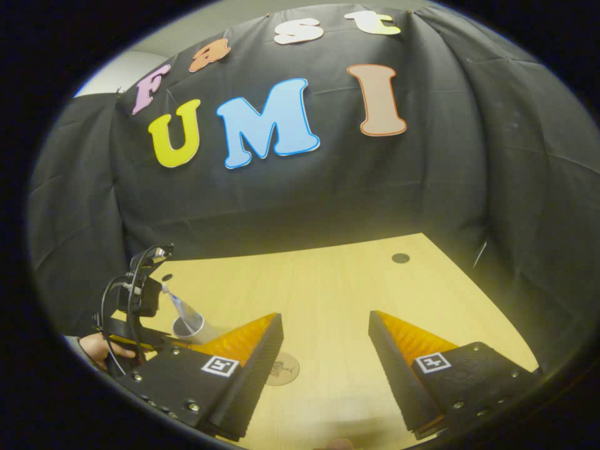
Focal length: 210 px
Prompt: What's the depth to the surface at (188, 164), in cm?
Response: 69.4 cm

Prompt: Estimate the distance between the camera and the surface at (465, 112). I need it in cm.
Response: 37.7 cm

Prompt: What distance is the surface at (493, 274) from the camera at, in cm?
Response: 38.1 cm

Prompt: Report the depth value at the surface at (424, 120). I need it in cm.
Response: 45.7 cm

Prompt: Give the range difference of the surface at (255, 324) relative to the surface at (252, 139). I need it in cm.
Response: -49.3 cm

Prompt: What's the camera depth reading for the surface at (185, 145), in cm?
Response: 67.0 cm

